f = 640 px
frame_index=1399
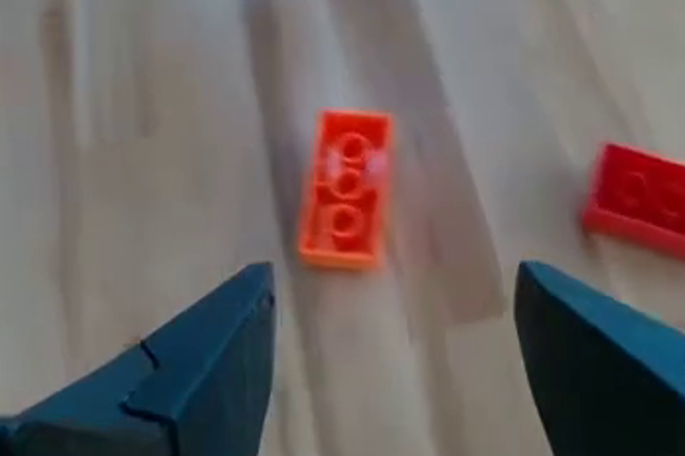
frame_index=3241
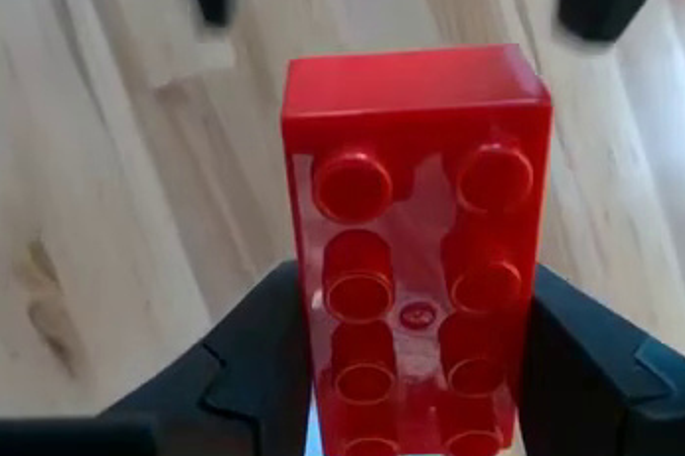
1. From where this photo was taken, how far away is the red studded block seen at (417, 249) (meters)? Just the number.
0.082
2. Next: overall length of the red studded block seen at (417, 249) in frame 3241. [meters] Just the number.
0.061
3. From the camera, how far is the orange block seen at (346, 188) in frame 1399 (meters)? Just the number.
0.271
